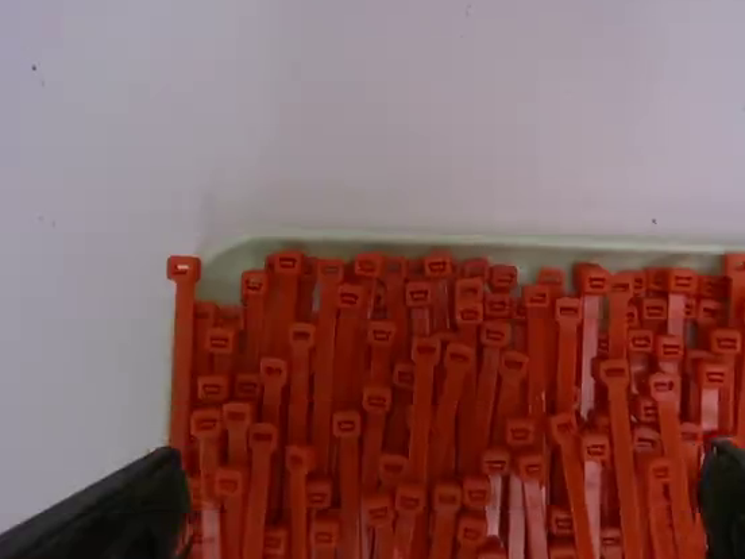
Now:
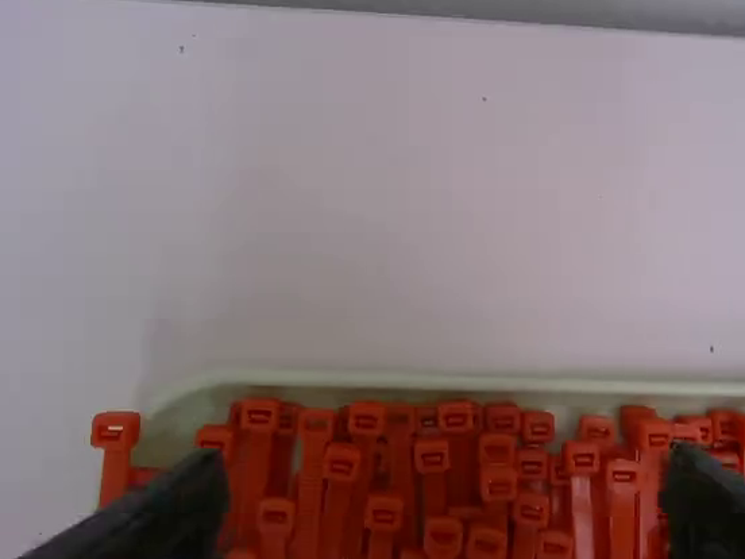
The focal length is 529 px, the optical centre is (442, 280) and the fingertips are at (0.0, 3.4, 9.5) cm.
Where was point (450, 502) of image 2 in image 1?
[434, 330]
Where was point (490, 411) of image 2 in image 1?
[467, 265]
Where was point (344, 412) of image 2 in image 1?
[352, 261]
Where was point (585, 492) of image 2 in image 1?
[538, 323]
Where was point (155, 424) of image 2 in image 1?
[211, 269]
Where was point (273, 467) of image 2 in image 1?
[298, 301]
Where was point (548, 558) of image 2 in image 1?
[508, 371]
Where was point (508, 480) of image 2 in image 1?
[475, 309]
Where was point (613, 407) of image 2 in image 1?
[567, 264]
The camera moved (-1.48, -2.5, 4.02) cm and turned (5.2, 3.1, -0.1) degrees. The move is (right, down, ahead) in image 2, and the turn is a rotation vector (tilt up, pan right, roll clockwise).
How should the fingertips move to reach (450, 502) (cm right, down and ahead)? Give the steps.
Match in image 1: (434, 330)
Lens distortion: small
Corrected for the turn = (434, 330) rotated by (-5.2, -3.1, 0.1) degrees = (405, 379)
Shift in y = 379 − 502 = -123 px
Pixels from centre = 379 − 280 = 99 px
Depth = (focal length × move down − pixels from centre × move ahead) ÷ shift = (529 × (-2.5) − 99 × 4.02) ÷ (-123) = (-1322.5 − 397.98) ÷ (-123) = -1720.48 ÷ (-123) = 14.0 cm
Right of the camera = (x − centre x) × depth ÷ focal length = (450 − 442) × 14.0 ÷ 529 = 0.2 cm
Down from the camera = (y − centre y) × depth ÷ focal length = (502 − 280) × 14.0 ÷ 529 = 5.9 cm
From the fingertips = (right, down, depth) − fingertips = (0.2, 5.9, 14.0) − (0.0, 3.4, 9.5) = (0.2, 2.5, 4.5) cm
If I closed now, would that point be between the fingertips? no
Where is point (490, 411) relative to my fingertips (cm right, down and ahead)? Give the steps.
Match in image 1: (467, 265)
Lens distortion: small
Corrected for the turn = (467, 265) rotated by (-5.2, -3.1, 0.1) degrees = (438, 313)
Shift in y = 313 − 411 = -98 px
Pixels from centre = 313 − 280 = 33 px
Depth = (focal length × move down − pixels from centre × move ahead) ÷ shift = (529 × (-2.5) − 33 × 4.02) ÷ (-98) = (-1322.5 − 132.66) ÷ (-98) = -1455.16 ÷ (-98) = 14.8 cm
Right of the camera = (x − centre x) × depth ÷ focal length = (490 − 442) × 14.8 ÷ 529 = 1.3 cm
Down from the camera = (y − centre y) × depth ÷ focal length = (411 − 280) × 14.8 ÷ 529 = 3.7 cm
From the fingertips = (right, down, depth) − fingertips = (1.3, 3.7, 14.8) − (0.0, 3.4, 9.5) = (1.3, 0.3, 5.3) cm
If I closed now, would that point be between the fingertips? no
